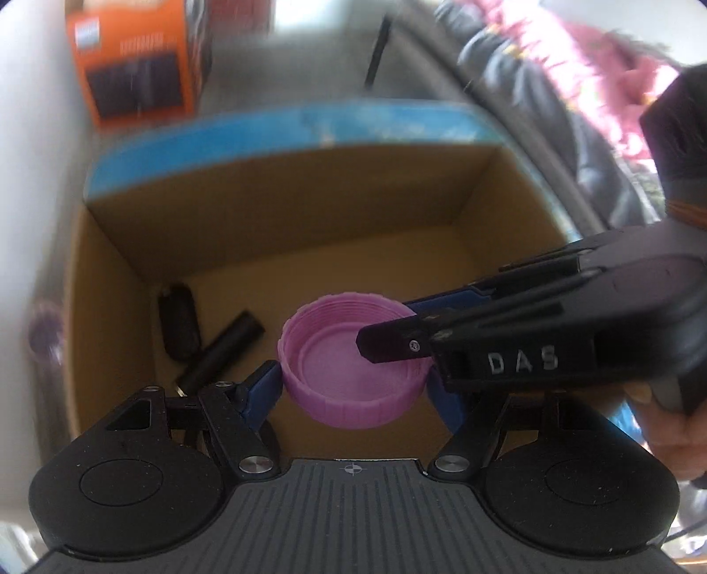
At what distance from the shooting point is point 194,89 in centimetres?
88.4

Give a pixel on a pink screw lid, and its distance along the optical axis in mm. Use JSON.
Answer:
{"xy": [354, 367], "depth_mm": 144}

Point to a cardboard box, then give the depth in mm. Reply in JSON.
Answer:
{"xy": [111, 287], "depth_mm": 166}

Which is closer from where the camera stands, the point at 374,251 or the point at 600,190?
the point at 374,251

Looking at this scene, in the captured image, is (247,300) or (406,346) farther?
(247,300)

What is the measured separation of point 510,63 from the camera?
1.561 feet

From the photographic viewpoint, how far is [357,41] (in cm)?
138.3

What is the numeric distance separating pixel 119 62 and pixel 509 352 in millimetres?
1173

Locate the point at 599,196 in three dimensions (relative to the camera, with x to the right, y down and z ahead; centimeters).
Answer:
(35.4, -13.8, 37.1)

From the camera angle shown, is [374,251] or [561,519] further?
[374,251]

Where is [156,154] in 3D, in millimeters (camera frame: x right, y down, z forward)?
(-215, -148, 291)

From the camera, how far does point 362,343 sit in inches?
5.40

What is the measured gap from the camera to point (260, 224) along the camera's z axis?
212mm

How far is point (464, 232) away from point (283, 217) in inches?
6.37

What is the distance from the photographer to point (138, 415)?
2.94 inches

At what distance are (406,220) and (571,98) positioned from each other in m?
0.547

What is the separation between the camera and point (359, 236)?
268mm

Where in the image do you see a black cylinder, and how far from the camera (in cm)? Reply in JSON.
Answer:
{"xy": [221, 349], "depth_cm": 19.8}

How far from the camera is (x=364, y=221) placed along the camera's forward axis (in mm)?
250

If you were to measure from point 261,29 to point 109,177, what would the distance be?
157.8 centimetres
